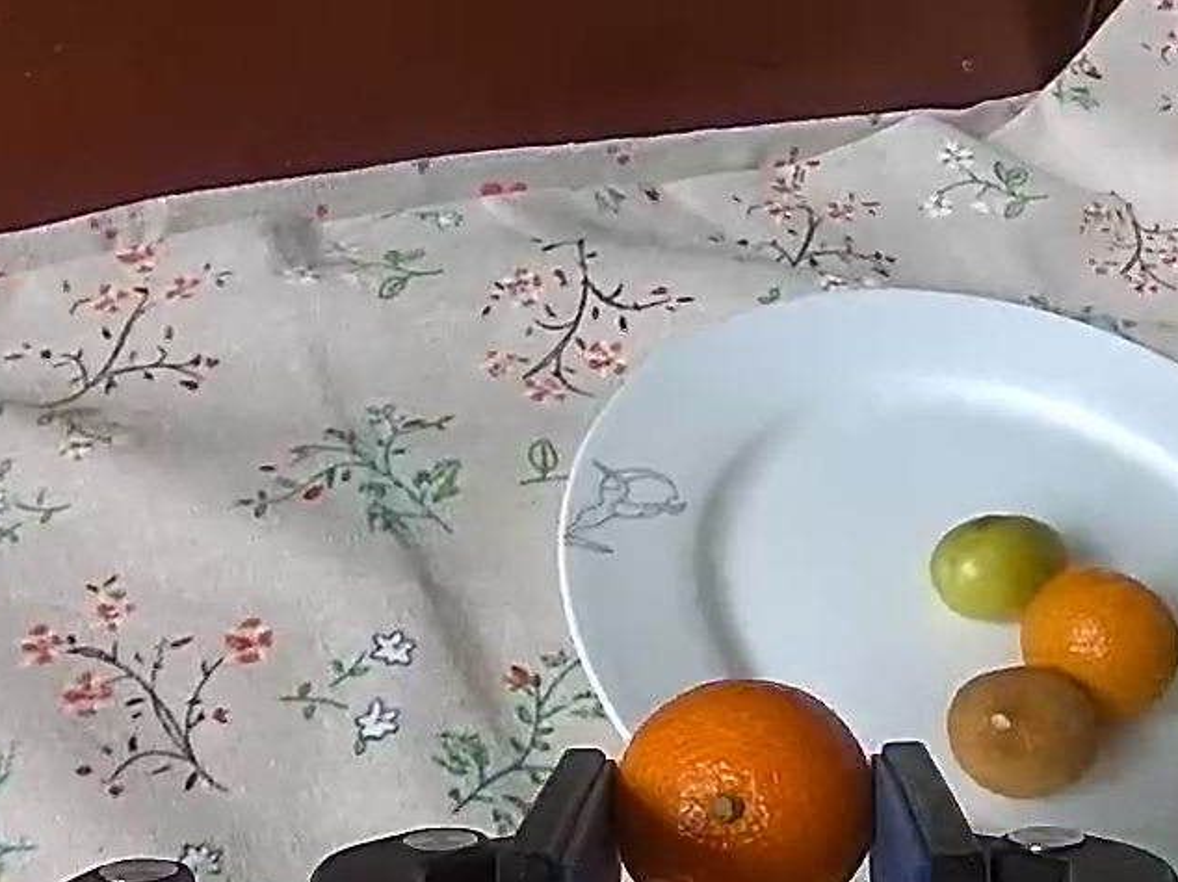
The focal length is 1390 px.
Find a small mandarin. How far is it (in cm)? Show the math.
Position in the image: (1099, 643)
Edges: (1037, 591), (1169, 684)
Size in pixels = sqrt((1169 - 1037)**2 + (684 - 591)**2) = 161 px
Actual size ~ 3.3 cm
Depth = focal length * actual size / size in pixels = 1390 * 3.3 / 161 = 28.5 cm
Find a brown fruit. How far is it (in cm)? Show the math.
Position in the image: (1024, 730)
Edges: (946, 733), (1104, 733)
Size in pixels = 1104 - 946 = 158 px
Actual size ~ 3.1 cm
Depth = focal length * actual size / size in pixels = 1390 * 3.1 / 158 = 27.3 cm
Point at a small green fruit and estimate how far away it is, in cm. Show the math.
Position in the image: (996, 563)
Edges: (950, 608), (1036, 518)
Size in pixels = sqrt((1036 - 950)**2 + (608 - 518)**2) = 124 px
Actual size ~ 2.7 cm
Depth = focal length * actual size / size in pixels = 1390 * 2.7 / 124 = 30.3 cm
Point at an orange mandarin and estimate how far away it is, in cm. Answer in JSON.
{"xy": [740, 832], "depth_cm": 13.8}
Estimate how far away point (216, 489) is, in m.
0.29
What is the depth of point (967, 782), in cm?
26.7
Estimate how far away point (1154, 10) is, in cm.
41.3
